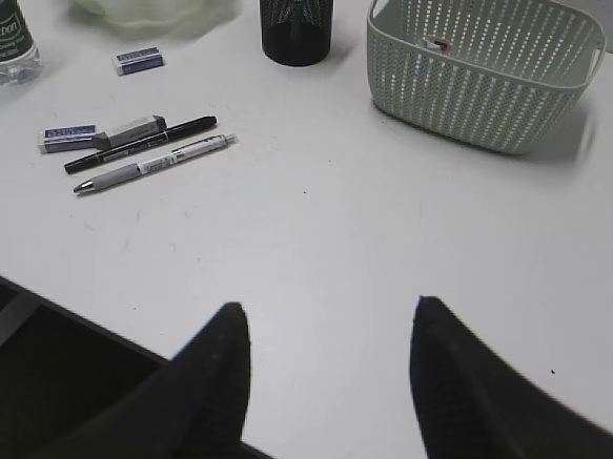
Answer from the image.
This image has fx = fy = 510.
Would turning the camera to the left make the basket located at column 479, row 72 drift toward the edge of the frame?
yes
Which border of the image, right or left, is nearer to the basket located at column 479, row 72?
right
